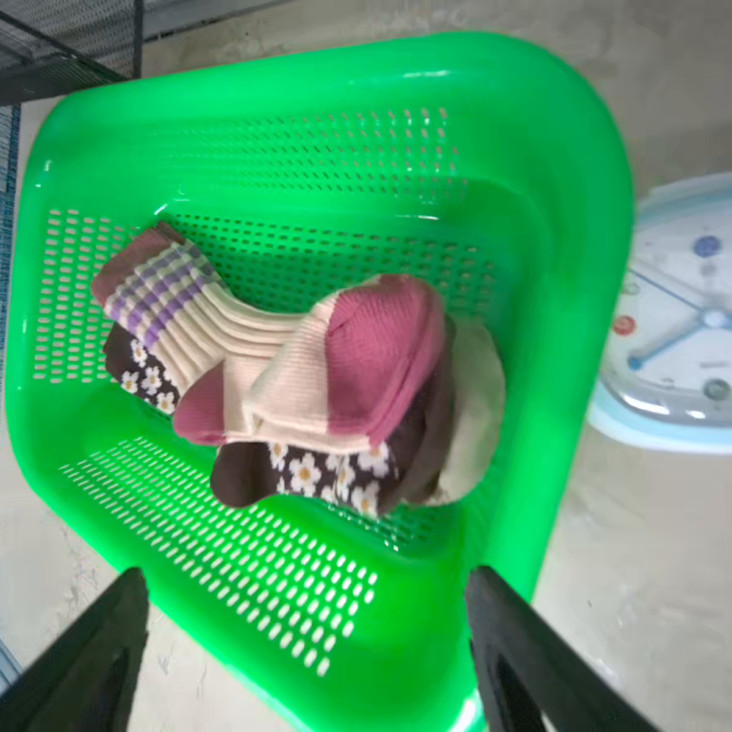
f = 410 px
Q: How far forward until the jaws are level with the green basket at (433,158)? Tell me briefly.
A: Roughly 149 mm.
Q: does the gripper need to shift right to line up with the green basket at (433,158)
Return a boolean.
A: true
Q: Vertical misalignment, gripper frame, to the green basket at (433,158): how much and which way? Tell me briefly.
A: Just 81 mm up.
